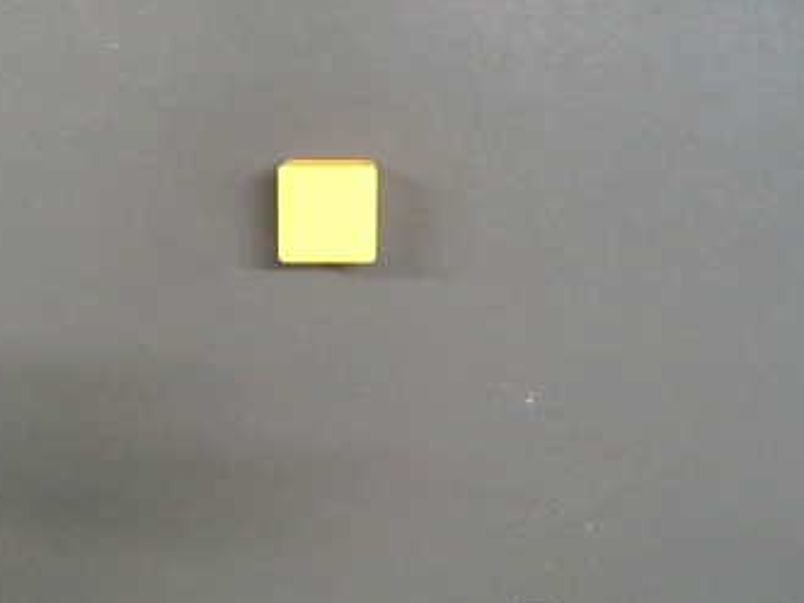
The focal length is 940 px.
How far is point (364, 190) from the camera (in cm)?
47.4
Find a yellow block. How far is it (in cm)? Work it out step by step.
Position in the image: (325, 194)
Endpoints: (326, 161), (326, 262)
Size in pixels = 262 − 161 = 101 px
Real size ≈ 5.2 cm
Depth = focal length × real size / size in pixels = 940 × 5.2 / 101 = 48.4 cm
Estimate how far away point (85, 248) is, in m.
0.544
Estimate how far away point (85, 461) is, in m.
0.571
